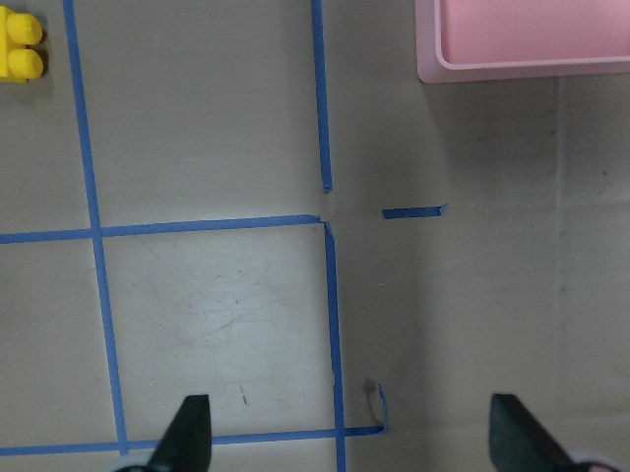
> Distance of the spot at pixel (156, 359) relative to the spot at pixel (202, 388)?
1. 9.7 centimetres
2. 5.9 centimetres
2
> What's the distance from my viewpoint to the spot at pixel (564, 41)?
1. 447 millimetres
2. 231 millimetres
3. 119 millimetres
1
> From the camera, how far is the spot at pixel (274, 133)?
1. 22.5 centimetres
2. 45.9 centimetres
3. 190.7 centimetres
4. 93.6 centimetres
2
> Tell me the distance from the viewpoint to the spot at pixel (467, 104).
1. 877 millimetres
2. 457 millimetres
2
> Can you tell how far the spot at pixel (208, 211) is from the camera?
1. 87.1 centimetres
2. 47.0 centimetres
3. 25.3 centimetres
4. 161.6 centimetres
2
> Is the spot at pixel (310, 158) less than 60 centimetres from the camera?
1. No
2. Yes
2
